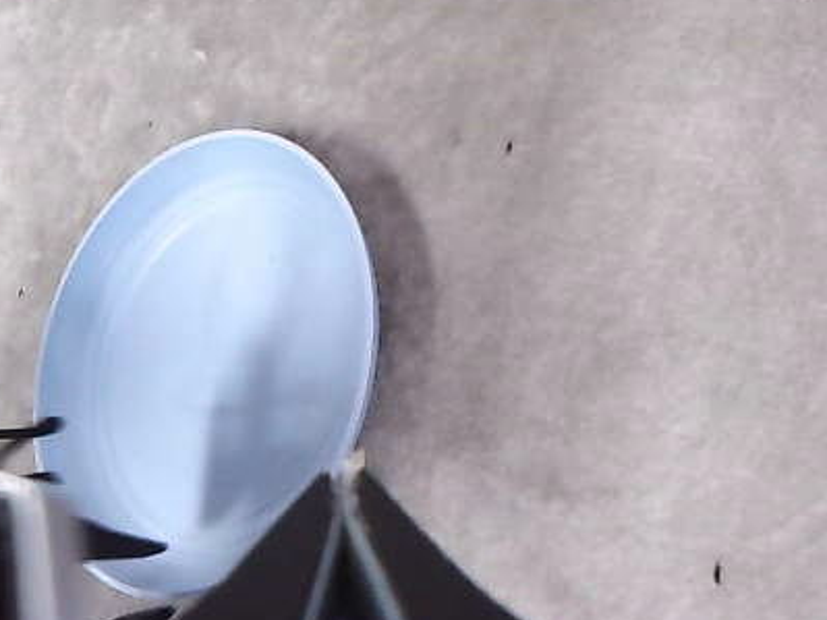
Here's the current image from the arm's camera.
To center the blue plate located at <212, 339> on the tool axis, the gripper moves 0.061 metres to the left and 0.093 metres down.
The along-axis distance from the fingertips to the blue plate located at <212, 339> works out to 0.279 metres.
